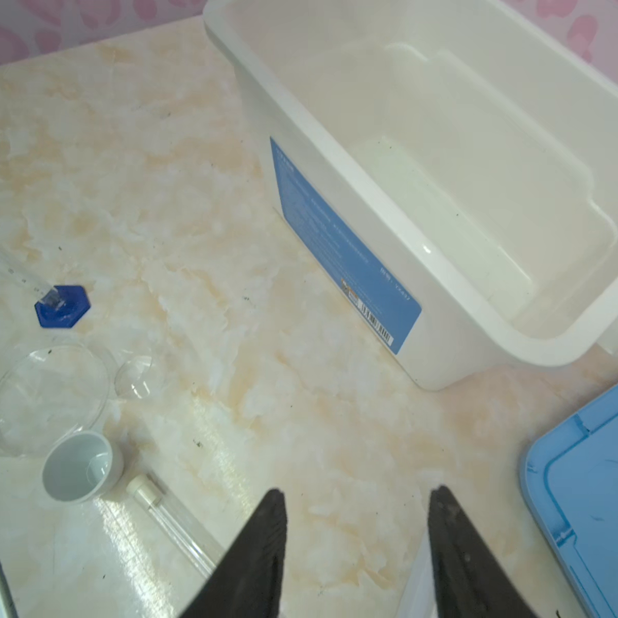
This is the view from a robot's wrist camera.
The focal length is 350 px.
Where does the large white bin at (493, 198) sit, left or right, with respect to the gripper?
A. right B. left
A
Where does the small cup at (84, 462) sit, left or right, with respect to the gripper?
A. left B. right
A
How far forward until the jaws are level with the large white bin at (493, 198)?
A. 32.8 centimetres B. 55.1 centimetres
A
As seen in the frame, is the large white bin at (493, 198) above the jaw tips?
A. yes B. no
A
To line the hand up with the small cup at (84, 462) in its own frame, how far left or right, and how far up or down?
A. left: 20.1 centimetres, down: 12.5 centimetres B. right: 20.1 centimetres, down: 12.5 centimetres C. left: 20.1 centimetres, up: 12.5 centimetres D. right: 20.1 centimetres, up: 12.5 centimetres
A
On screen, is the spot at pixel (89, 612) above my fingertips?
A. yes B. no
B
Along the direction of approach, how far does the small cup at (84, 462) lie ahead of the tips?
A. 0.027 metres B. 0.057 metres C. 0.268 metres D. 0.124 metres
D
